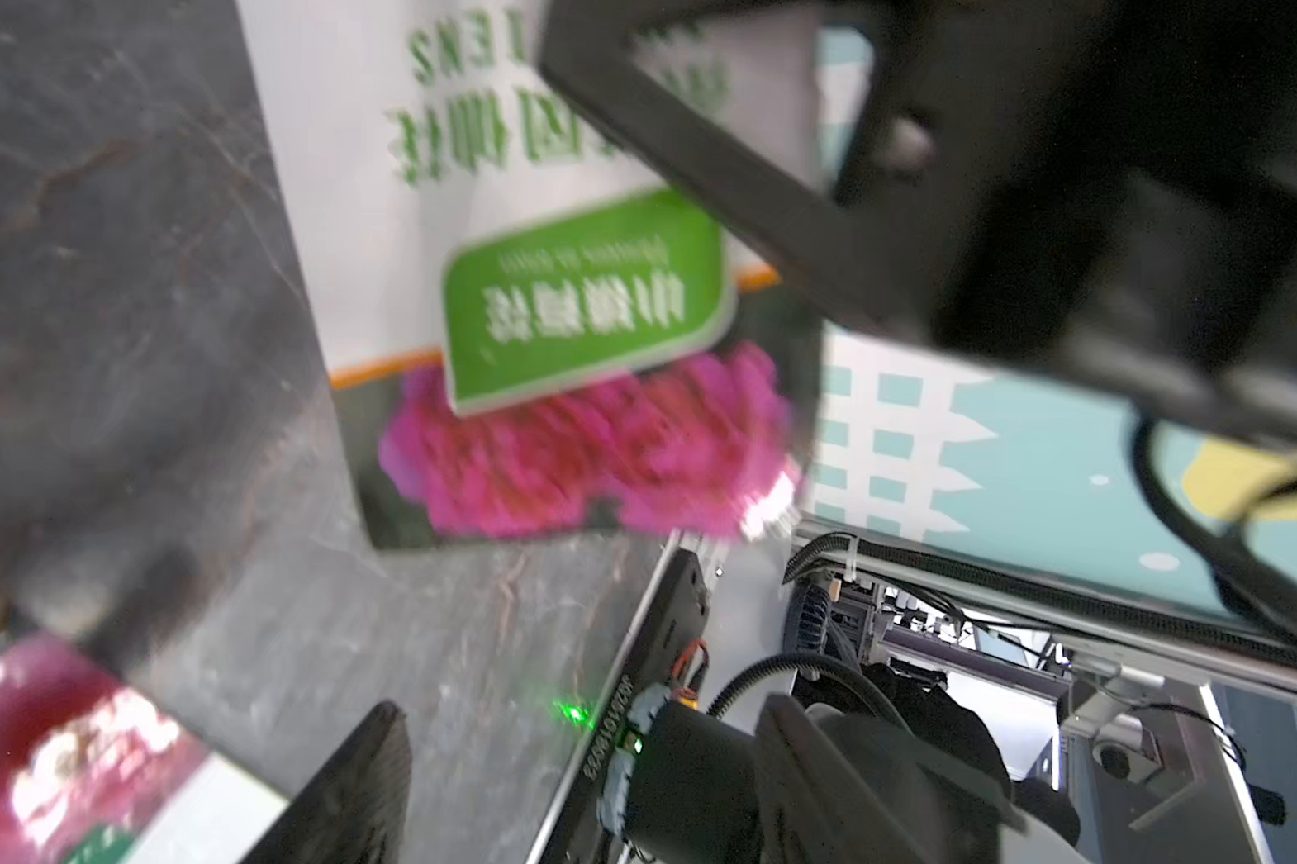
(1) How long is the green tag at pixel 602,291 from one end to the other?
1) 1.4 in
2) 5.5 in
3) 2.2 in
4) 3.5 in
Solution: 3
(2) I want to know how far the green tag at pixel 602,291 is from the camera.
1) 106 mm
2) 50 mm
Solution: 1
